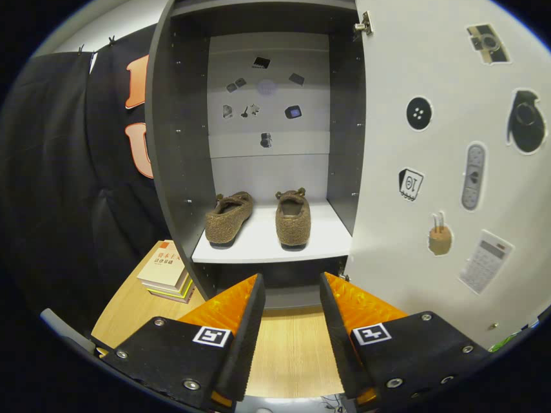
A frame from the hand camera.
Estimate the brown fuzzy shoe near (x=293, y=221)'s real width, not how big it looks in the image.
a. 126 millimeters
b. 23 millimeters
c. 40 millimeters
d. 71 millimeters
d.
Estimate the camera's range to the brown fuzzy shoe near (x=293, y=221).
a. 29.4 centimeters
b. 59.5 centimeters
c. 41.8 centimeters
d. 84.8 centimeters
c.
